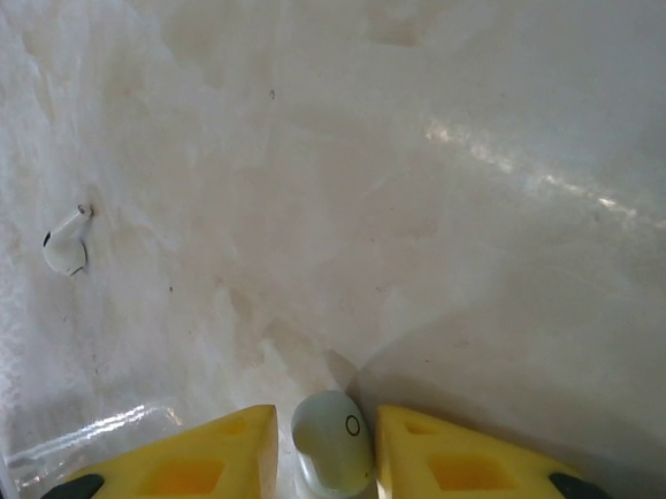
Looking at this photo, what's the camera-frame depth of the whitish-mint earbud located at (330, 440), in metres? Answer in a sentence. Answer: The depth of the whitish-mint earbud located at (330, 440) is 0.09m.
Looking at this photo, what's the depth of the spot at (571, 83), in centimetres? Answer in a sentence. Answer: From the lens, the spot at (571, 83) is about 7cm away.
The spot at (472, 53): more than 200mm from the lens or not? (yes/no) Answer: no
